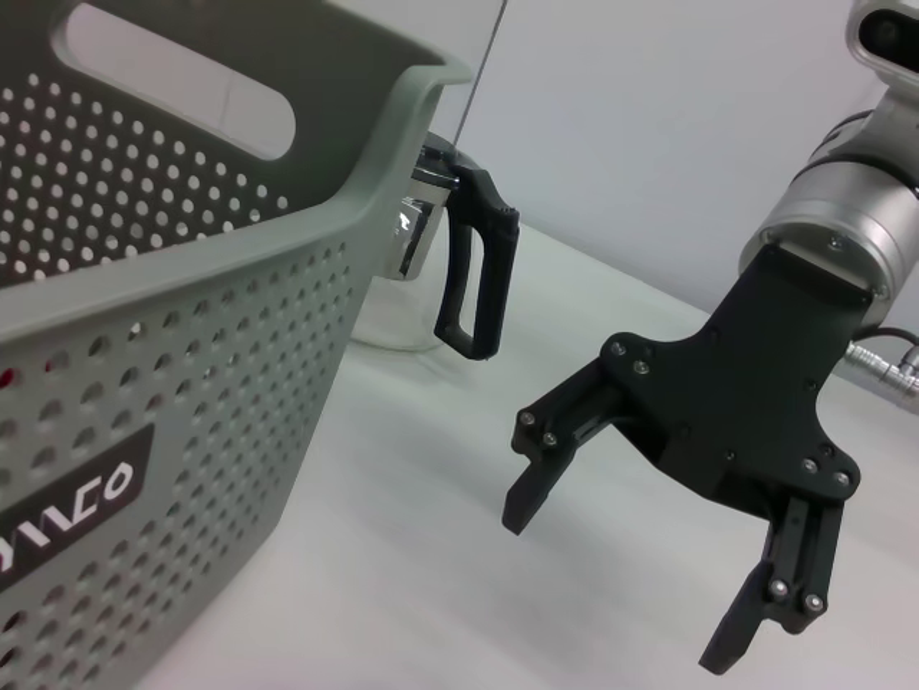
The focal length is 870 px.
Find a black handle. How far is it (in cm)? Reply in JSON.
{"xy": [477, 207], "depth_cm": 49.2}
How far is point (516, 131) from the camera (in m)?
0.90
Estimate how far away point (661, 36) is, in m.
0.82
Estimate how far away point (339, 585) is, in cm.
34.0
